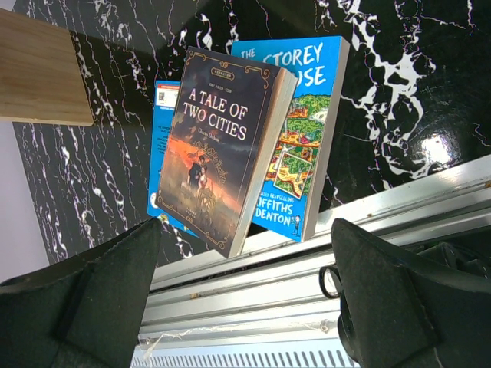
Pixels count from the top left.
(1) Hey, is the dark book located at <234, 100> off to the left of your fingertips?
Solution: Yes
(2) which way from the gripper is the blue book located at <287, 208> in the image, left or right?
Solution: Right
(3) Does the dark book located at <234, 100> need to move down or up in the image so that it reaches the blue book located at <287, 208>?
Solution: Down
